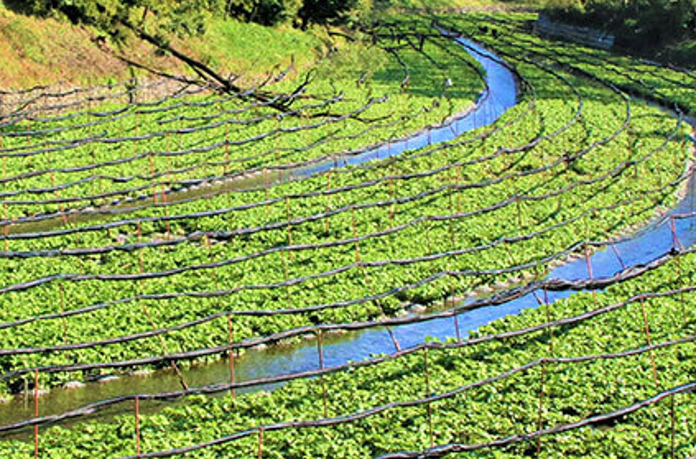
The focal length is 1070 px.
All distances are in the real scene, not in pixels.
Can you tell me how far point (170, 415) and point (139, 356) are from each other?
237cm

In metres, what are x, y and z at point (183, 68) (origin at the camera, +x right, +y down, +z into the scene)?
(-8.07, -7.90, 51.60)

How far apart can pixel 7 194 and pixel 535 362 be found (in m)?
16.3

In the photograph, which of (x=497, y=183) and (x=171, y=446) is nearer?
(x=171, y=446)

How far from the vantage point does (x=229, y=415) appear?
660 inches

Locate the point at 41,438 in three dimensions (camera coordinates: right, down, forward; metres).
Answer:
(-4.59, 3.12, 15.99)

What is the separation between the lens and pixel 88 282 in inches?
875

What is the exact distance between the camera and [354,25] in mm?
73059

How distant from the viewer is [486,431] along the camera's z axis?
16.3 meters

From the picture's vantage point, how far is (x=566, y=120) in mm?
42992

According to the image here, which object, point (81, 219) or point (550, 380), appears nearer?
point (550, 380)

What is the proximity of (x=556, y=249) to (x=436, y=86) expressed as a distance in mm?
29218

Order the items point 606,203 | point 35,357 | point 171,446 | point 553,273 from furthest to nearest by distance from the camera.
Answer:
point 606,203 > point 553,273 > point 35,357 > point 171,446

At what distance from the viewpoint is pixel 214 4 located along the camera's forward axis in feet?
168

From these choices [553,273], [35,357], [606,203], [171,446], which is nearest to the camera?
[171,446]

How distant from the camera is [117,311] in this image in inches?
817

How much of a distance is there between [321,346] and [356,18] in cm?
5435

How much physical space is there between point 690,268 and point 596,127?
17.8 metres

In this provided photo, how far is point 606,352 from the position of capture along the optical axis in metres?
19.1

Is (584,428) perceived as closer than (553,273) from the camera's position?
Yes

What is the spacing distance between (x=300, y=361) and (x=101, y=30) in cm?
3458

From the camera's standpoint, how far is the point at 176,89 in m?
48.3

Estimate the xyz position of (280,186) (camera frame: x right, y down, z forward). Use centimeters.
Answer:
(-197, -125, 3103)
